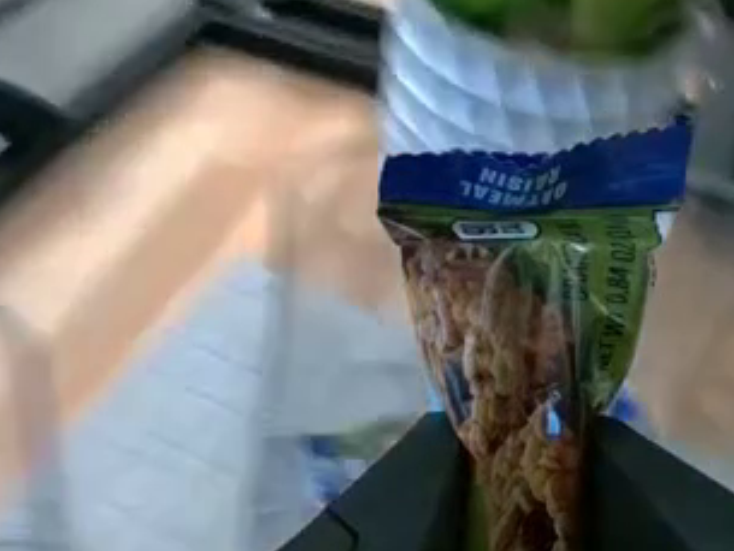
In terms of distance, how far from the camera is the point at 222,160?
444mm

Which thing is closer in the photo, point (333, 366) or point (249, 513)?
point (249, 513)

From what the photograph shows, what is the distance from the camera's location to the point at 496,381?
9.2 centimetres

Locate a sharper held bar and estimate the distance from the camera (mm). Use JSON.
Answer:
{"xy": [523, 403], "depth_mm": 91}

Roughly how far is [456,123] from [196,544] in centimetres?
19.3

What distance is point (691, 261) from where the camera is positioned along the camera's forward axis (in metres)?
0.408

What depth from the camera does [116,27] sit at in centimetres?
231.7

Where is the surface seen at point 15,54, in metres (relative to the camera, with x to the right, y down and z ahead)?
(-0.901, -0.570, 2.173)

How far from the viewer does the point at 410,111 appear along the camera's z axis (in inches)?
13.67

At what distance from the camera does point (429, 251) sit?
9.7 cm

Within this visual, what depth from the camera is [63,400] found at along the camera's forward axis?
0.324m

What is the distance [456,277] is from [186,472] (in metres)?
0.235

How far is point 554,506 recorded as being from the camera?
89mm

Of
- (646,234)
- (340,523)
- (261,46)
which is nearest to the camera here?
(340,523)

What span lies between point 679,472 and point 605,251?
2.8cm

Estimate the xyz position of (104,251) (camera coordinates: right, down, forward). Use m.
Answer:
(-0.122, -0.011, 0.387)

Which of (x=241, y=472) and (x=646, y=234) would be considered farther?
(x=241, y=472)

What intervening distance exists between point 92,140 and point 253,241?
119 millimetres
